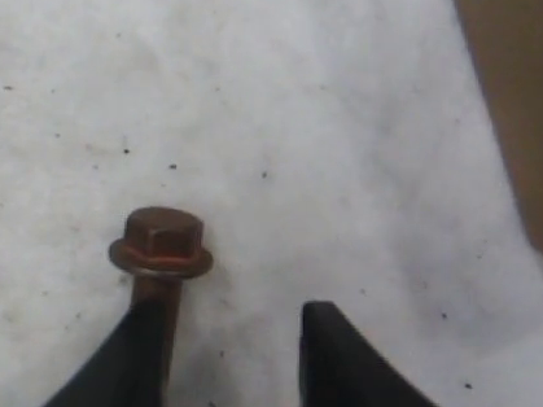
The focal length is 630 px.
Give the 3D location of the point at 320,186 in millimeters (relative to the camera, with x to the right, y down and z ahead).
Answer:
(11, -4, 137)

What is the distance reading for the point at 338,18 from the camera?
130mm

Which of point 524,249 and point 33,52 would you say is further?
point 524,249

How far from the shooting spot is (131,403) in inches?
3.30

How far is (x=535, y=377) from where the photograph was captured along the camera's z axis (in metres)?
0.156

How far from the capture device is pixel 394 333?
5.79 inches

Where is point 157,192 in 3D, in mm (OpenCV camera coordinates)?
(-24, -2, 130)

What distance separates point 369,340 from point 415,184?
3.7 centimetres

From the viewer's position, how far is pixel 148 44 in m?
0.124

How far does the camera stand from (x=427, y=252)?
144 millimetres

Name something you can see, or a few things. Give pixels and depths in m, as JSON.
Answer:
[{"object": "box", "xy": [506, 83], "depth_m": 0.123}]

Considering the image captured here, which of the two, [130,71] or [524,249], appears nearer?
[130,71]

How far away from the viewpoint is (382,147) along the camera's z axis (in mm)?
137

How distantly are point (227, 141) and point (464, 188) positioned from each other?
54 millimetres

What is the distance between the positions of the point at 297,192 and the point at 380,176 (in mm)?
18

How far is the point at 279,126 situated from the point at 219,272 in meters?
0.034

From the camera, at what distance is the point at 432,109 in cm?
13.8
